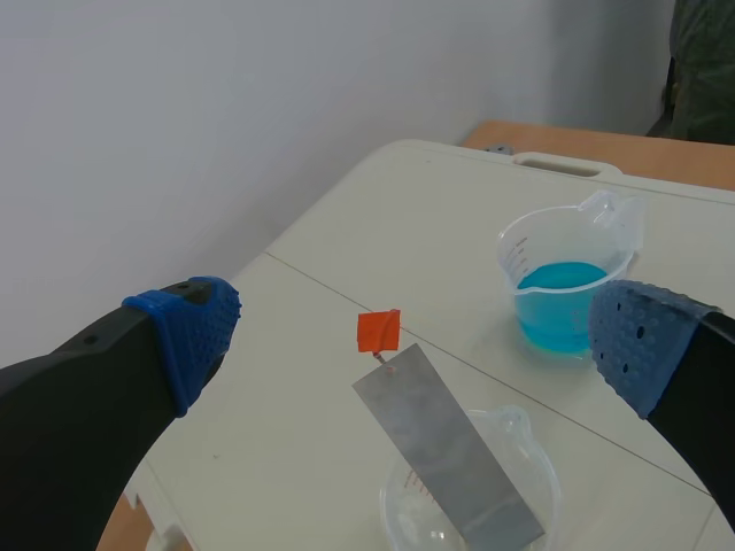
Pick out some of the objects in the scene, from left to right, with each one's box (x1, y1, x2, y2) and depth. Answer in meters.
- gray metal plate: [354, 344, 544, 551]; 0.258 m
- clear plastic measuring cup: [380, 405, 562, 551]; 0.262 m
- clear plastic measuring cup: [497, 191, 644, 352]; 0.383 m
- blue liquid: [516, 262, 606, 352]; 0.328 m

